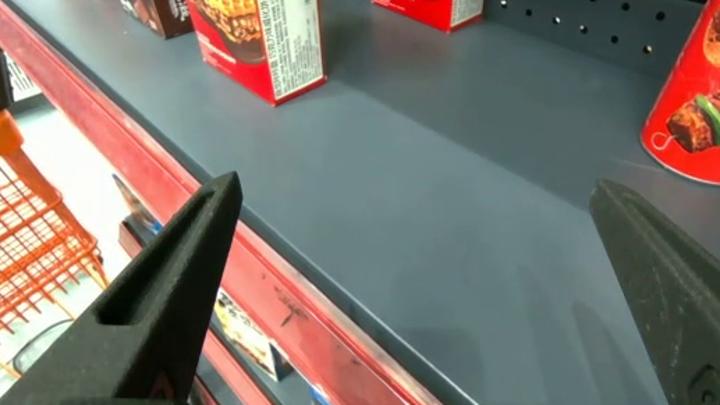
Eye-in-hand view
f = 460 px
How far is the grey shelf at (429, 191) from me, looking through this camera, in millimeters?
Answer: Roughly 257 millimeters.
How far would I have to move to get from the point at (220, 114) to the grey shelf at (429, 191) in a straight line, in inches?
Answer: Roughly 6.3 inches.
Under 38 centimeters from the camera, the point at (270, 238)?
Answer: Yes.
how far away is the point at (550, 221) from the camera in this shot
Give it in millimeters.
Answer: Roughly 235 millimeters.
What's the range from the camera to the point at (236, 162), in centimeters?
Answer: Roughly 28.3 centimeters.
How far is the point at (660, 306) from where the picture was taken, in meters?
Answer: Roughly 0.088 meters.
